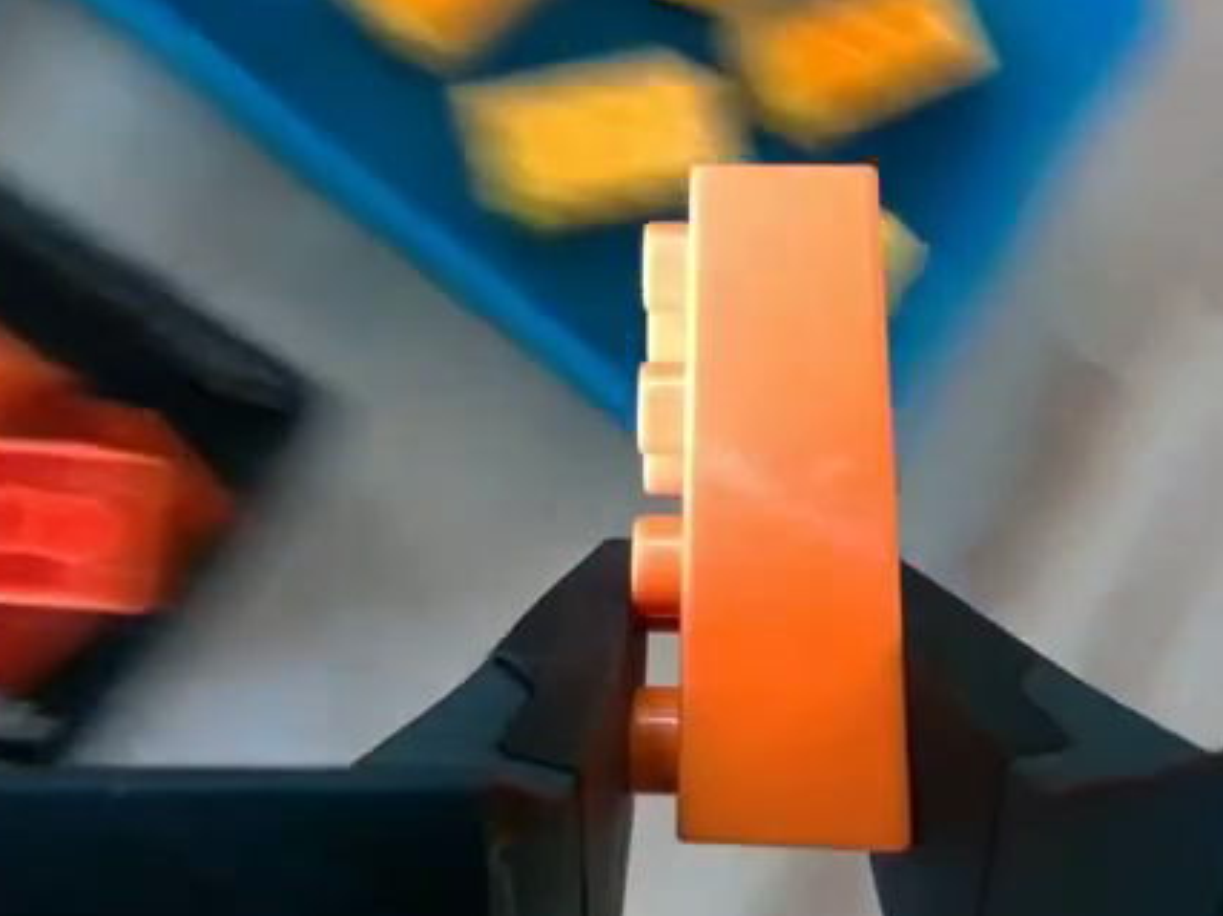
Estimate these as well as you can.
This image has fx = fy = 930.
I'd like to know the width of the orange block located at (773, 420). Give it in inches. Maybe 0.8 inches.
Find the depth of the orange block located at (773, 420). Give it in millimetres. It's about 88 millimetres away.
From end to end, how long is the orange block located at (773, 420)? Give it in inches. Approximately 2.5 inches.
